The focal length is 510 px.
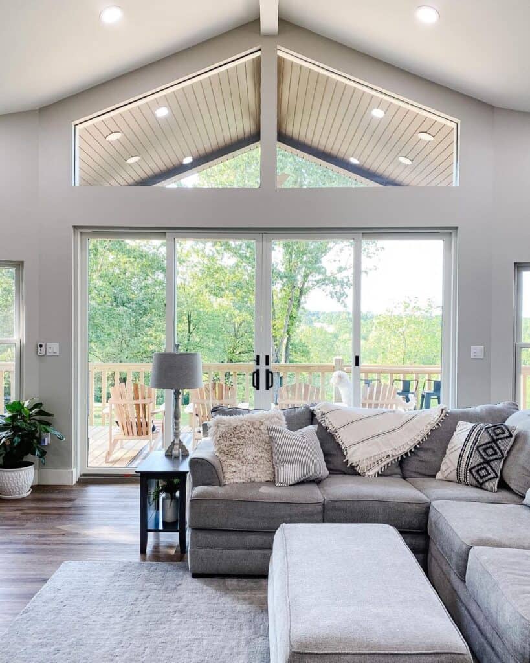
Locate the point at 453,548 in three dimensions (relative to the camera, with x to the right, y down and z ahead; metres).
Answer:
(0.82, 0.94, 2.21)

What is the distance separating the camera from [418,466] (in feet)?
10.3

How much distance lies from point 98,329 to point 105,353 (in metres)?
0.22

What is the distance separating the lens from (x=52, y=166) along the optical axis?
4.34m

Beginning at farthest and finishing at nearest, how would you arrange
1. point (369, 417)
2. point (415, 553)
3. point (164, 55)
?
1. point (164, 55)
2. point (369, 417)
3. point (415, 553)

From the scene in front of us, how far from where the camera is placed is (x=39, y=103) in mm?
4270

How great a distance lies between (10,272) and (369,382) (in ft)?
10.7

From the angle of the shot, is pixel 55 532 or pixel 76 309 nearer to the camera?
pixel 55 532

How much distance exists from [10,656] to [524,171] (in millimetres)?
4704

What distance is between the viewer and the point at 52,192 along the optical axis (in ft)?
14.2

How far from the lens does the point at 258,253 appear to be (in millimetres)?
4477

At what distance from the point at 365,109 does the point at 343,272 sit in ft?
4.72

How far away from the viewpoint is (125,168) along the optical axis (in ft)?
14.4

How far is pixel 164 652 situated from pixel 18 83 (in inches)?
155

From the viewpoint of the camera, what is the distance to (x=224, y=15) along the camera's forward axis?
13.2ft

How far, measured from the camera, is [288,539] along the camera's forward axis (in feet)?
7.36

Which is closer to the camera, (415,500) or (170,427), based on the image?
(415,500)

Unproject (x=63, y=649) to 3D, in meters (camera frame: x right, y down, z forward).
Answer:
(-0.81, 1.28, 2.05)

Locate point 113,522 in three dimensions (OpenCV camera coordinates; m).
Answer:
(-1.04, 1.31, 3.50)

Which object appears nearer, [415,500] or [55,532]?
[415,500]

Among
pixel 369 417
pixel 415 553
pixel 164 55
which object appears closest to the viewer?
pixel 415 553

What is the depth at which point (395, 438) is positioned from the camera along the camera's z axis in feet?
10.4

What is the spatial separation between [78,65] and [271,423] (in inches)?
122
